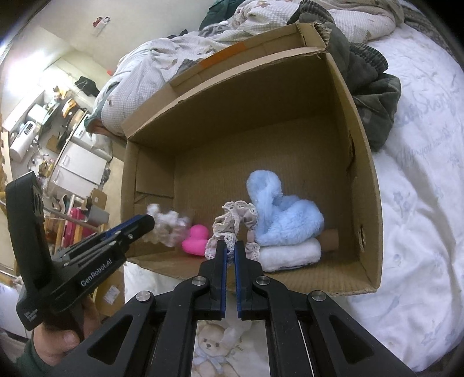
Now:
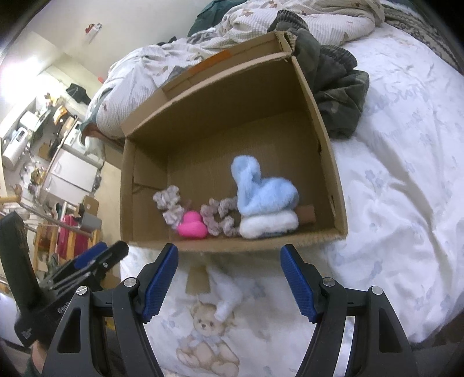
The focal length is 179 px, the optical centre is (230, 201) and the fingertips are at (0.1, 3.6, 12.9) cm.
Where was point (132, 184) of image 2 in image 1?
[135, 192]
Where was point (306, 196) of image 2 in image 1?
[330, 220]
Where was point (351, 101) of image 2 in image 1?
[384, 110]
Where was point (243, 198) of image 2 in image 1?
[261, 225]
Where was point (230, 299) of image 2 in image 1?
[238, 326]
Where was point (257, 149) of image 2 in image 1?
[277, 159]
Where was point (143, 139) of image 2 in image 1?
[146, 141]
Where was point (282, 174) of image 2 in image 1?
[304, 192]
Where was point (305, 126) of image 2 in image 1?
[333, 135]
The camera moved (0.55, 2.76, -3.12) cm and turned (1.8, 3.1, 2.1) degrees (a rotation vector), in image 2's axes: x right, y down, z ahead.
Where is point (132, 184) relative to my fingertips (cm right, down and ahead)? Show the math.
Same point in image 1: (135, 192)
Lens distortion: too large to triangulate
Depth ~ 26.3 cm
Right of the camera ~ -16.2 cm
Down from the camera ~ -2.7 cm
From the fingertips = (right, down, depth) - fingertips = (-16.2, -2.7, 26.3) - (0.1, 3.6, 12.9) = (-16.3, -6.3, 13.4) cm
Between the fingers? no
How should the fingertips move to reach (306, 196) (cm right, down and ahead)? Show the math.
Same point in image 1: (330, 220)
Lens distortion: significant, but it mostly cancels in the depth
With the camera's turn undone = (330, 220) rotated by (-1.8, -3.1, -2.1) degrees = (319, 222)
Parallax in y = 222 - 196 = 26 px
Pixels from centre = 222 - 201 = 21 px
Depth = (focal length * move down - pixels from centre * move ahead) / parallax = (179 * 2.76 - 21 * (-3.12)) / 26 = (494.04 - (-65.52)) / 26 = 559.56 / 26 = 21.5 cm
Right of the camera ~ 9.7 cm
Down from the camera ~ -0.6 cm
From the fingertips = (right, down, depth) - fingertips = (9.7, -0.6, 21.5) - (0.1, 3.6, 12.9) = (9.6, -4.2, 8.6) cm
Between the fingers? no
